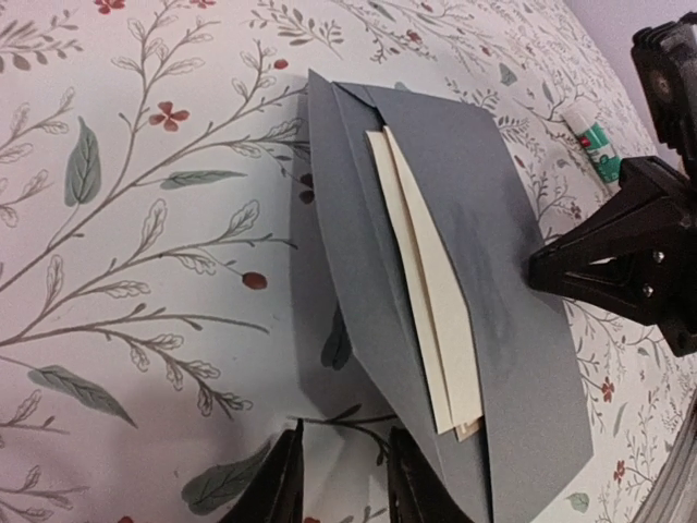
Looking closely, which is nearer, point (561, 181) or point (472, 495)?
point (472, 495)

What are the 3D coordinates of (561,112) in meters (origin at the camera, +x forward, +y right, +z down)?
(0.270, 0.188, -0.125)

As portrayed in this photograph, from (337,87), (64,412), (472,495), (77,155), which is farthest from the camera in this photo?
(337,87)

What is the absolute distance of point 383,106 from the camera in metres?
0.159

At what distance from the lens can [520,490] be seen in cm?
13.1

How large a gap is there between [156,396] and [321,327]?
0.187 ft

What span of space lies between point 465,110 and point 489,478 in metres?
0.186

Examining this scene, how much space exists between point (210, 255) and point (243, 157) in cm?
3.9

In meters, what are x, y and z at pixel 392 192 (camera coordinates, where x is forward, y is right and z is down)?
(0.144, 0.019, -0.025)

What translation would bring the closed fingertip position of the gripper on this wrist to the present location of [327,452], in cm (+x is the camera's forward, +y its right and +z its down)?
(1.4, -0.6, 1.1)

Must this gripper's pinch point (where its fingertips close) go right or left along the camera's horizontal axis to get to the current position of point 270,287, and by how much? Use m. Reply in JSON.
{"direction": "left", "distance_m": 0.024}

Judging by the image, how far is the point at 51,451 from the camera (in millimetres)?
72

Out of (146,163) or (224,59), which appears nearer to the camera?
(146,163)

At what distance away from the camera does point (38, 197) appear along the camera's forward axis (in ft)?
0.297

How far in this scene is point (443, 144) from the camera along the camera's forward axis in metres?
0.169

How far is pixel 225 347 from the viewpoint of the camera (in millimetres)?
106

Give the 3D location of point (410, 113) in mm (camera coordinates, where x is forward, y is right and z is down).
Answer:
(166, 31, -68)

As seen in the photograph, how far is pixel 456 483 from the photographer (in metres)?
0.120

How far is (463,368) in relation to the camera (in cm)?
13.3

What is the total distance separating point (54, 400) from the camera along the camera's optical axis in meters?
0.078

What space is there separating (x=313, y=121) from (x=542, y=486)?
196 millimetres

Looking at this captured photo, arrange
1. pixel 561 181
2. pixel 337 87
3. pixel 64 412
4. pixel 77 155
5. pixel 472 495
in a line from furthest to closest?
pixel 561 181
pixel 337 87
pixel 472 495
pixel 77 155
pixel 64 412

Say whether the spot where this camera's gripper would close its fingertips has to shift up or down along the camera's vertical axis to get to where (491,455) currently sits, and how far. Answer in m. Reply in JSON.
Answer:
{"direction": "down", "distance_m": 0.030}

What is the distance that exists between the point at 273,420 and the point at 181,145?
0.097 metres

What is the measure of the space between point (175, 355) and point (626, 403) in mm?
275

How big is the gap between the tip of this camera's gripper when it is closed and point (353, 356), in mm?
34

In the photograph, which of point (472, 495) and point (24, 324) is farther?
point (472, 495)
